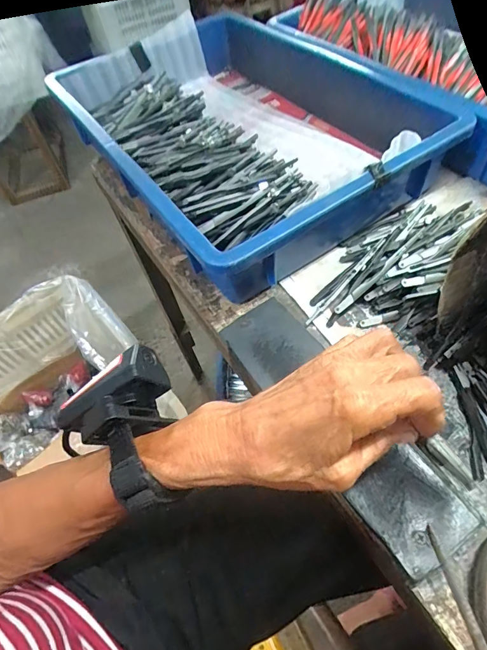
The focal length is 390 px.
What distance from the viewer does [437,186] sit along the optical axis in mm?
408

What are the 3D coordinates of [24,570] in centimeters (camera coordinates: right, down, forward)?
(-13.6, 15.2, 24.2)

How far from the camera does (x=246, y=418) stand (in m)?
0.208

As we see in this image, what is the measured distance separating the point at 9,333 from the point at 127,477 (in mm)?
696

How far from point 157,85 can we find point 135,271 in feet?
2.788

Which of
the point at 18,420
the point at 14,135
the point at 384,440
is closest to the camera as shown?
the point at 384,440

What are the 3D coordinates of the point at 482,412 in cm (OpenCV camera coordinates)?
(16.5, 6.0, 26.9)

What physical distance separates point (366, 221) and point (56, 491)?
35.0 cm

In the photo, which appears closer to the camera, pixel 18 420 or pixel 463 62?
pixel 463 62

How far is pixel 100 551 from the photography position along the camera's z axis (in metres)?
0.314

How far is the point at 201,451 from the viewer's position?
0.682ft

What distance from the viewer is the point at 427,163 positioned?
13.97 inches

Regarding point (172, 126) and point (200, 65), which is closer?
point (172, 126)

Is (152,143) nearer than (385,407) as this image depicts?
No

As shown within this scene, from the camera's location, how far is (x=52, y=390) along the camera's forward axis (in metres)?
0.866

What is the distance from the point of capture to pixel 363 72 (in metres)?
0.435

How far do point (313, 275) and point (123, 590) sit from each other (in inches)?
11.87

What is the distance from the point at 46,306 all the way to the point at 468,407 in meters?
0.763

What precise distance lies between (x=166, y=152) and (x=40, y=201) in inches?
49.68

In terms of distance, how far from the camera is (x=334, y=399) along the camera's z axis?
0.186 meters

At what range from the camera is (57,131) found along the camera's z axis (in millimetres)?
1141

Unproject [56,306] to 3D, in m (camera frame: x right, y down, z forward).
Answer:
(-0.383, -0.037, 0.797)

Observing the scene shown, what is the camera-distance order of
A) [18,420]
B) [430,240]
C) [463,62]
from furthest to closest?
1. [18,420]
2. [463,62]
3. [430,240]
